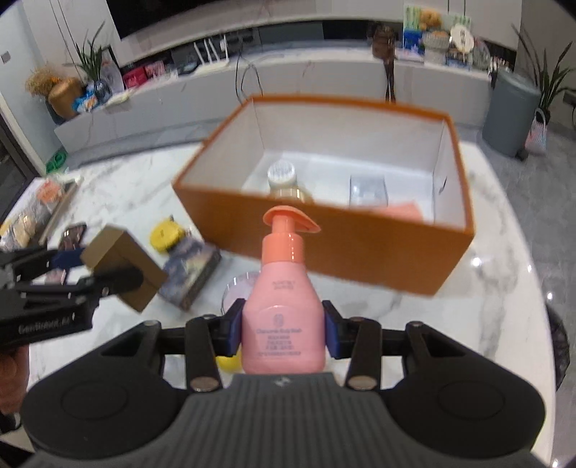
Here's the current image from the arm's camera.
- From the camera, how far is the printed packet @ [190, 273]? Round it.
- Somewhere near 31cm.
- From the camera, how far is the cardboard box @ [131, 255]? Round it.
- Somewhere near 18cm.
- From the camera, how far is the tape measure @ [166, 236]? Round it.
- Somewhere near 36cm.
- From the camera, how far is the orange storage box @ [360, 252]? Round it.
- Somewhere near 25cm.
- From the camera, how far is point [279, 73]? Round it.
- Somewhere near 115cm.
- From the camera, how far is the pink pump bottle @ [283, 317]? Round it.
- Somewhere near 11cm.
